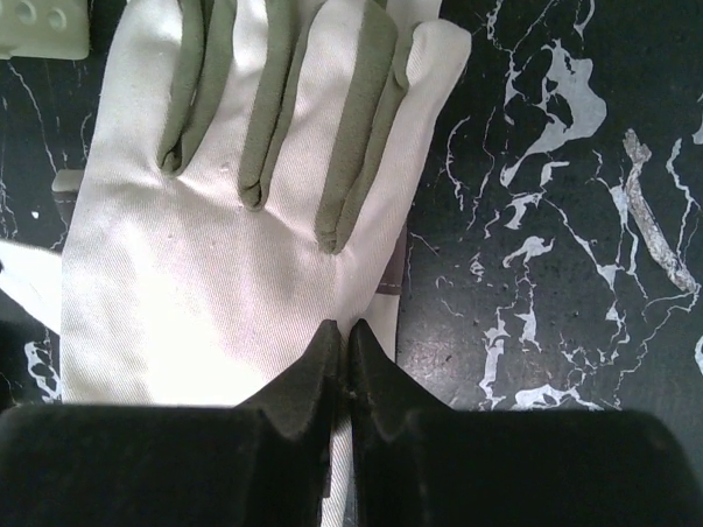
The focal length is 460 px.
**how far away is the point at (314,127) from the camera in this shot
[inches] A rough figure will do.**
~6 in

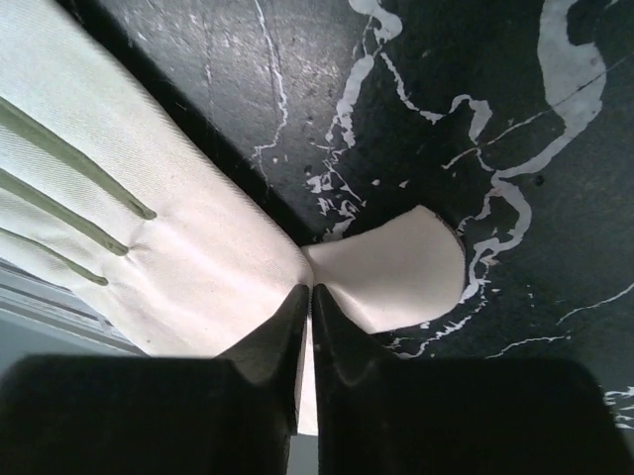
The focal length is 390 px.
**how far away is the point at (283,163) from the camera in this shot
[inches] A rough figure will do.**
~5 in

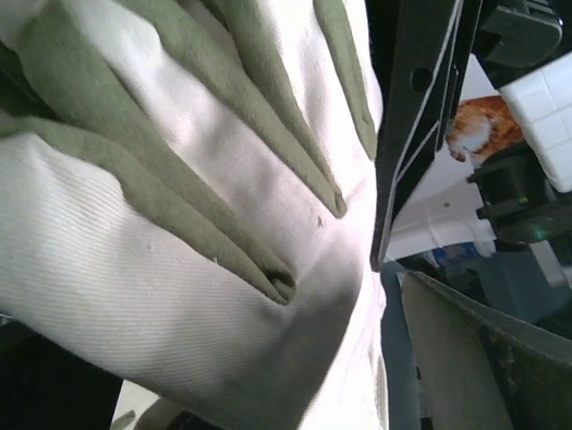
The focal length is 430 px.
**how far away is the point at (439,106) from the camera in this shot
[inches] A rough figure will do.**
~8 in

